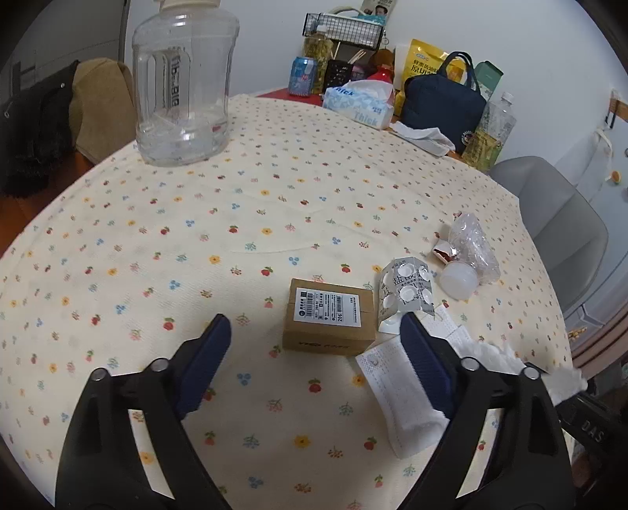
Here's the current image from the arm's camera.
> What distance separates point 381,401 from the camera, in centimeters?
About 11.4cm.
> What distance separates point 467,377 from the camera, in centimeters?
About 6.1cm.
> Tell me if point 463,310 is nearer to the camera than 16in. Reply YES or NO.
YES.
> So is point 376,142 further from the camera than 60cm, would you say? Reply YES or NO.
NO.
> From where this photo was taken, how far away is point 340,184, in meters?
About 0.255m.
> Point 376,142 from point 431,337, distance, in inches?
About 14.9in.
